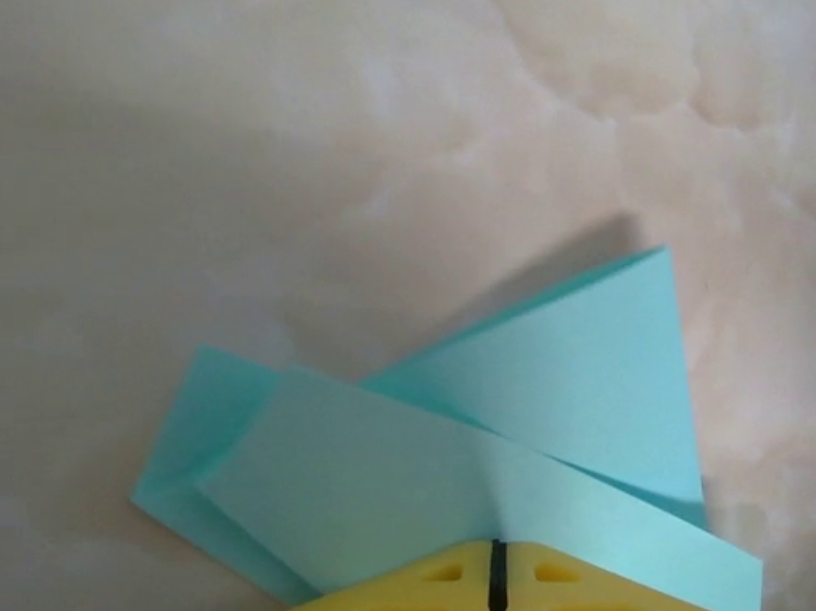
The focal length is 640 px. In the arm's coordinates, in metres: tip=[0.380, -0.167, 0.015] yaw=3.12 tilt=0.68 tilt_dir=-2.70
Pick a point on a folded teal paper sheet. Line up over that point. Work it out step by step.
Folded teal paper sheet: pixel (520, 415)
Where the gripper would land: (489, 564)
Offset right in the image ≈ 0.004 m
Offset up in the image ≈ 0.023 m
Image right, in the arm's axes = (cos(yaw), sin(yaw)) = (cos(3.12), sin(3.12)) = (-1.000, 0.022)
Image up, in the arm's axes = (-sin(yaw), cos(yaw)) = (-0.022, -1.000)
Move = offset right × image right + offset up × image up = 0.004 × (-1.000, 0.022) + 0.023 × (-0.022, -1.000) = (-0.005, -0.023) m
Target = tip + move = (0.380, -0.167) + (-0.005, -0.023) = (0.375, -0.190) m
Length of the move = √((-0.005)² + (-0.023)²) = 0.024 m
Lined up already (within 0.02 m)? 0.024 ≥ 0.02, so no
